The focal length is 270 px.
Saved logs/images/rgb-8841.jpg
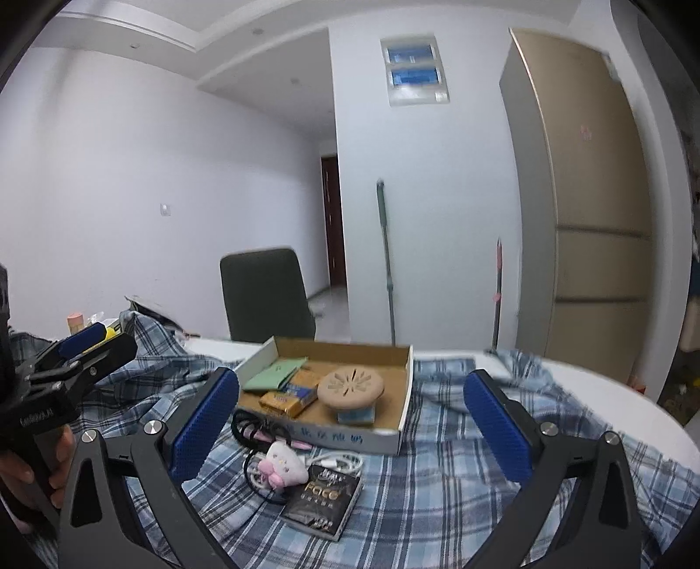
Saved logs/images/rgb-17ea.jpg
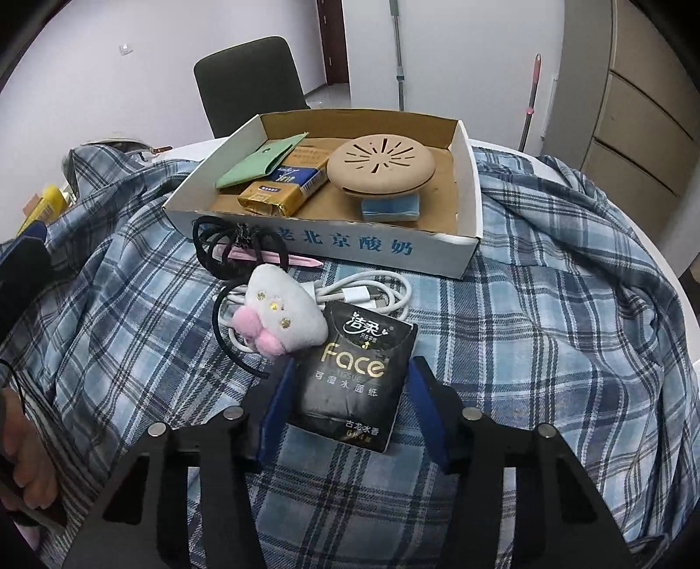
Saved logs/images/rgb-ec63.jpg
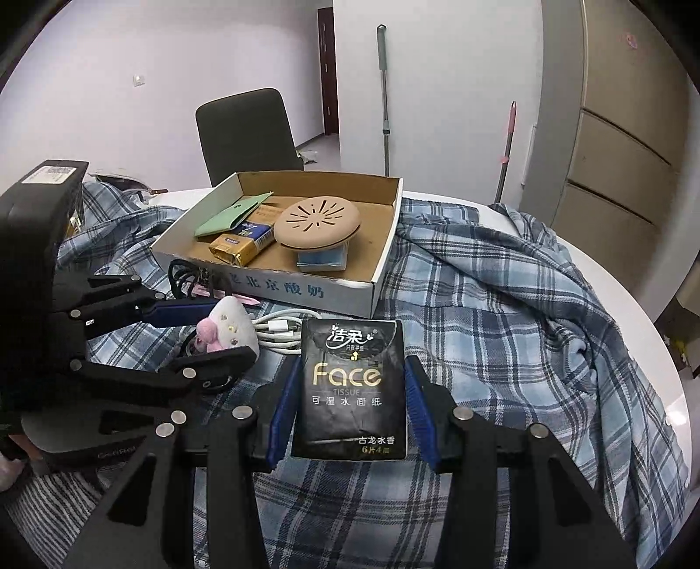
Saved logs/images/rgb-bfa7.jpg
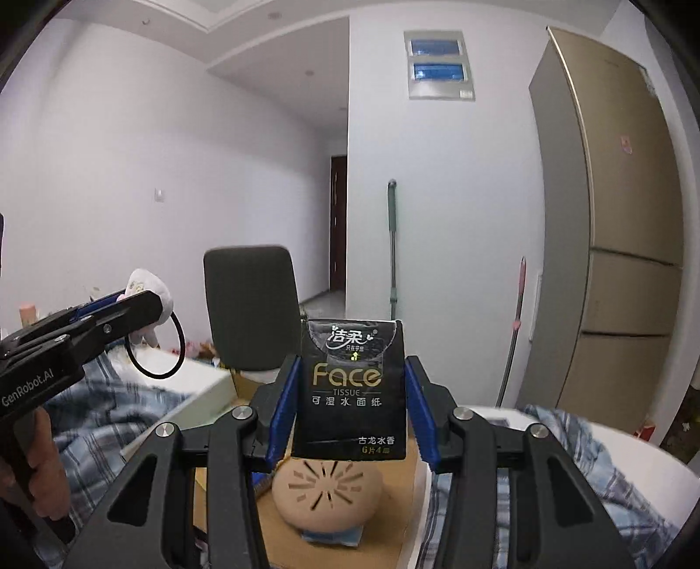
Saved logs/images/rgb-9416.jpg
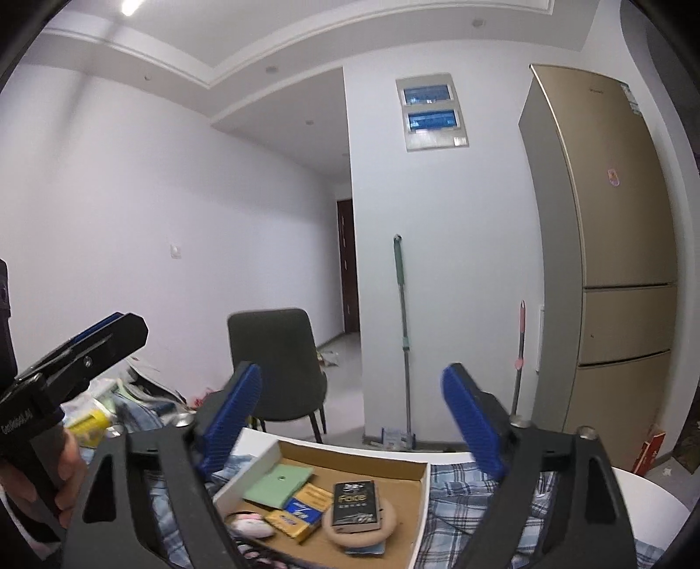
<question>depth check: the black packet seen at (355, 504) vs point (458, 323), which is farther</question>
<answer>point (458, 323)</answer>
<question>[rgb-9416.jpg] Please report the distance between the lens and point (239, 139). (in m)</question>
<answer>2.177</answer>
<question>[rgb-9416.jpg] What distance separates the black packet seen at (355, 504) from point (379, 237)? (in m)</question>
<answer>1.248</answer>
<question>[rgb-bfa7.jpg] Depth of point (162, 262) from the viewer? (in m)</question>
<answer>1.542</answer>
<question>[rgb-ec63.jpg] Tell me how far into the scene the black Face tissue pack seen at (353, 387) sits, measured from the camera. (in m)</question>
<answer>0.107</answer>
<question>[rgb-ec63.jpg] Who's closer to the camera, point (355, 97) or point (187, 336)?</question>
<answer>point (187, 336)</answer>
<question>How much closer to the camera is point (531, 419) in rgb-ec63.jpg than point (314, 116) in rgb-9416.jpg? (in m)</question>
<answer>1.933</answer>
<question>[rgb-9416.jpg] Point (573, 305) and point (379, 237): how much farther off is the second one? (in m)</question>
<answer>0.658</answer>
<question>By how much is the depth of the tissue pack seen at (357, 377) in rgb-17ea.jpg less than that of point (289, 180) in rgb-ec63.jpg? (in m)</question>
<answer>0.222</answer>
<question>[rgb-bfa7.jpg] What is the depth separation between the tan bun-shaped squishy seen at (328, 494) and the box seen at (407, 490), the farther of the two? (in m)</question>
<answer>0.035</answer>
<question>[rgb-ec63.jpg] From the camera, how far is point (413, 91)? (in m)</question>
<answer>0.944</answer>
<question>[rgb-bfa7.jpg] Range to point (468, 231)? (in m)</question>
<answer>1.106</answer>
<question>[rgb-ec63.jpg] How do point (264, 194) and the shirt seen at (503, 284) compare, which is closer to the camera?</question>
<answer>shirt seen at (503, 284)</answer>
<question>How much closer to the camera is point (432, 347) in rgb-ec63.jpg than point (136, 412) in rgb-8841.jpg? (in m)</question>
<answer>0.067</answer>
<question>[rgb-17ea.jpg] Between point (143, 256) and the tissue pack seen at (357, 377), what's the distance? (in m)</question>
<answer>0.239</answer>
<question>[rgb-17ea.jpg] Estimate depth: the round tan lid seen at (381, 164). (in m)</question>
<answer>0.180</answer>
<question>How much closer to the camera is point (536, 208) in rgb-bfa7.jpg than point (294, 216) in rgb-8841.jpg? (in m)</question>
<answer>2.468</answer>
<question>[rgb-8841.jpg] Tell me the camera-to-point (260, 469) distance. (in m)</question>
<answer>0.189</answer>
